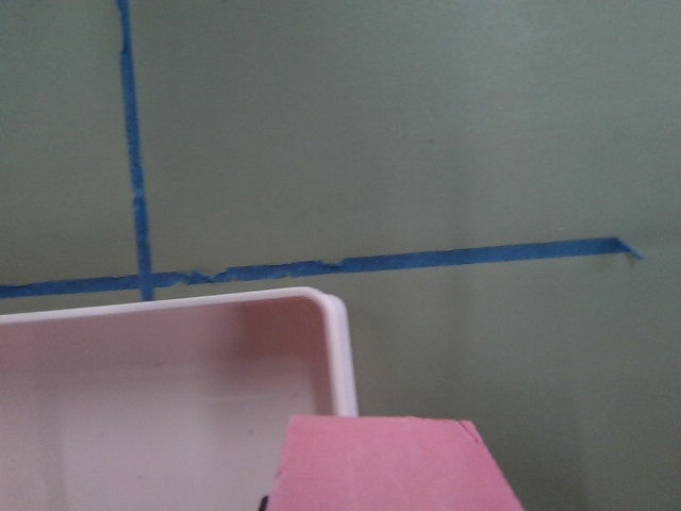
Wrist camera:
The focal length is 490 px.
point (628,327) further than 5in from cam yes
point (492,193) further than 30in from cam no
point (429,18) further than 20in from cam no
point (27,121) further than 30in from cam no
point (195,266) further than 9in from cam yes
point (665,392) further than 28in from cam no
